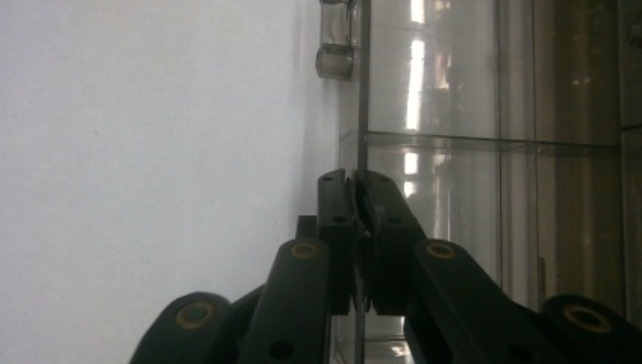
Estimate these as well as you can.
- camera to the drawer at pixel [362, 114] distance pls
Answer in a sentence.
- The drawer at pixel [362, 114] sits 8.5 cm from the camera.
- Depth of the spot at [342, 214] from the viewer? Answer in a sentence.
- The depth of the spot at [342, 214] is 7.6 cm.
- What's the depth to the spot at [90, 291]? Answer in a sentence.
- The spot at [90, 291] lies at roughly 10.3 cm from the camera.
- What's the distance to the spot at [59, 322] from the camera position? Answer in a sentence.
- The camera depth at the spot at [59, 322] is 10.1 cm.
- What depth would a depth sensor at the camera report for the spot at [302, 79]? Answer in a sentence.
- Seen from the camera, the spot at [302, 79] lies at a depth of 11.9 cm.
